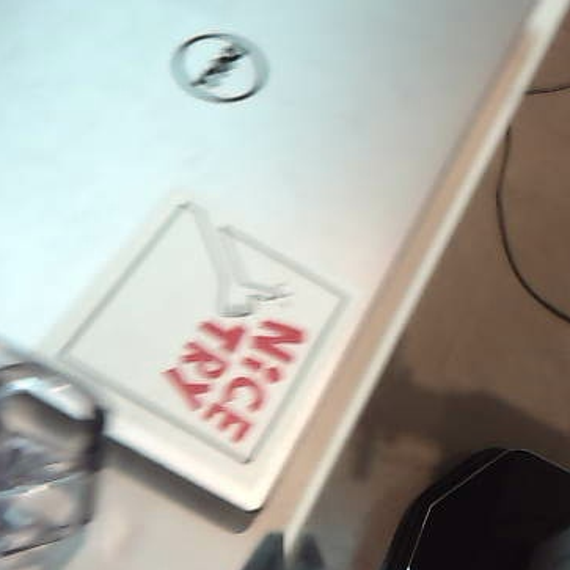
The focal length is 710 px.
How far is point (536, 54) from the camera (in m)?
0.407
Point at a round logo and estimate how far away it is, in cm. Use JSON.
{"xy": [217, 68], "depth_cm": 32.4}
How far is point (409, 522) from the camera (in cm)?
98.9
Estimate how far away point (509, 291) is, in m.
1.230
